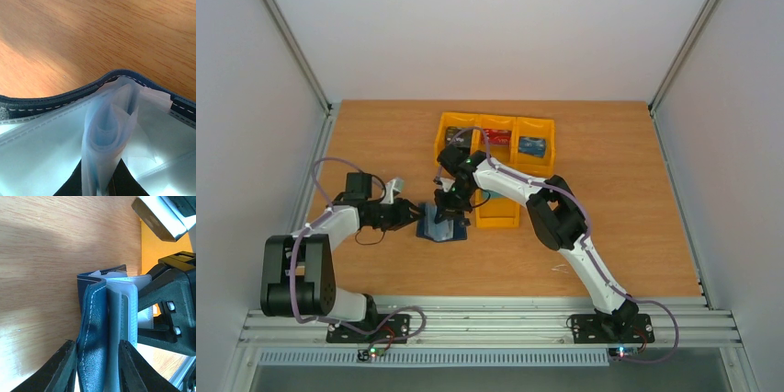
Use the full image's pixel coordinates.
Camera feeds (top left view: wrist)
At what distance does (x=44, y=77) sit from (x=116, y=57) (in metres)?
0.084

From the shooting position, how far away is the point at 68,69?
0.392 feet

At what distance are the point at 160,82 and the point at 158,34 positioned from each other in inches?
0.89

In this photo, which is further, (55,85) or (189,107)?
(55,85)

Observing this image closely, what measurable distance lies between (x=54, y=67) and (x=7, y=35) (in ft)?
0.235

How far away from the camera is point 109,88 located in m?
0.075

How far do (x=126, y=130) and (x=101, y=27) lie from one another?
5.5 centimetres

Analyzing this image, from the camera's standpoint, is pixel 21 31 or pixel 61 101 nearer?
pixel 61 101

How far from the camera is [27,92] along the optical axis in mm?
191

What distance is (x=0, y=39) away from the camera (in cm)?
17.2

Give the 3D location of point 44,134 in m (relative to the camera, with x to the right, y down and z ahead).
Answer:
(-0.024, 0.016, 0.071)

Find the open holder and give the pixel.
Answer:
(20, 102)

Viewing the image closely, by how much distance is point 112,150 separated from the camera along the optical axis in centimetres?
6.6

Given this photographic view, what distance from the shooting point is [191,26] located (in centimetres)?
6.0

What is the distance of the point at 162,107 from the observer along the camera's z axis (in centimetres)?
7.0

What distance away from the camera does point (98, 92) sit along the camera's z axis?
0.247 ft

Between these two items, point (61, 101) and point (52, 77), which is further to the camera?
point (52, 77)

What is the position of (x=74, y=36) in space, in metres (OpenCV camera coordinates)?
(-0.015, -0.039, 0.101)
